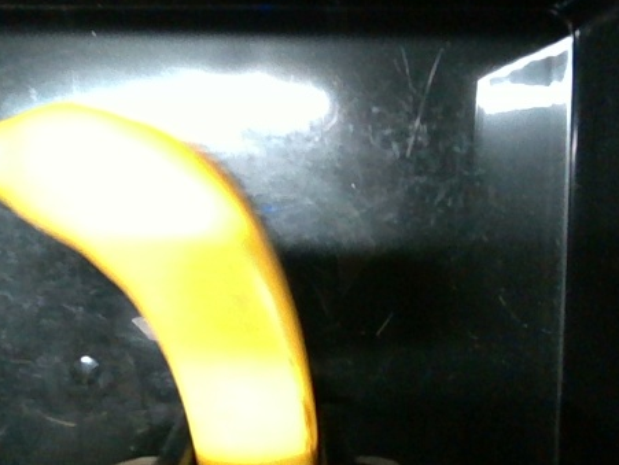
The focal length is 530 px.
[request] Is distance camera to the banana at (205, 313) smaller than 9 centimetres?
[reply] no
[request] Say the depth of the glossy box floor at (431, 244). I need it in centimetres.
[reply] 16.5 centimetres
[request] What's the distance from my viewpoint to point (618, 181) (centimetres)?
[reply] 14.6 centimetres
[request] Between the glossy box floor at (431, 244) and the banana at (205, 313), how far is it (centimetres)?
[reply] 7.6 centimetres
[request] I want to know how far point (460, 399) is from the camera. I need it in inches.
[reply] 6.7 inches
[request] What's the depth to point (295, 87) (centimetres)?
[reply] 15.9 centimetres
